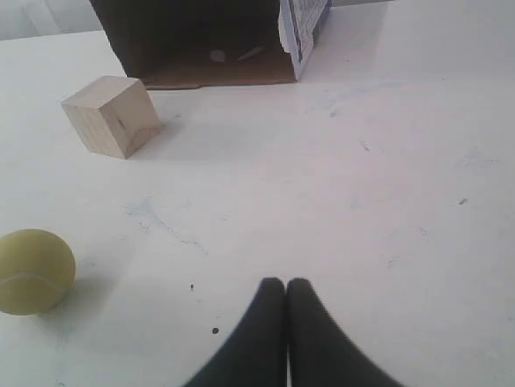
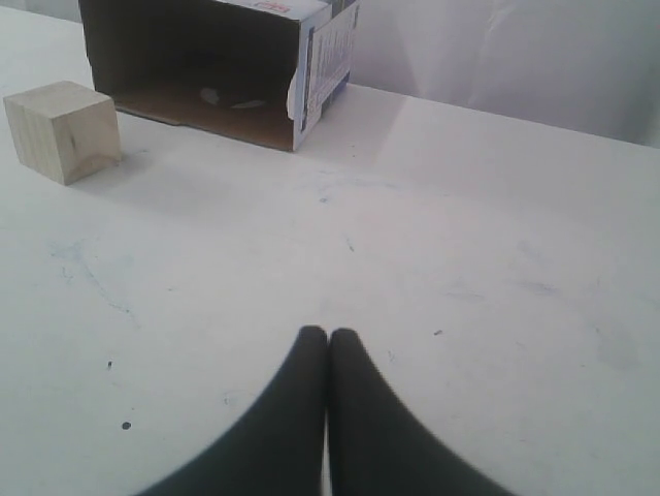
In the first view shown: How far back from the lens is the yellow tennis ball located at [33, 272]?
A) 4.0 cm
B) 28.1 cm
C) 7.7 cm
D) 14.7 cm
B) 28.1 cm
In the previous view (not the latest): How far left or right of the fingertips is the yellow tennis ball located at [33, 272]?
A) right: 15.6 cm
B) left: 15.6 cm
B) left: 15.6 cm
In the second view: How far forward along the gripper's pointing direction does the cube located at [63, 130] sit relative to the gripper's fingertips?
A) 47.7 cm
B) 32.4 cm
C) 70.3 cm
B) 32.4 cm
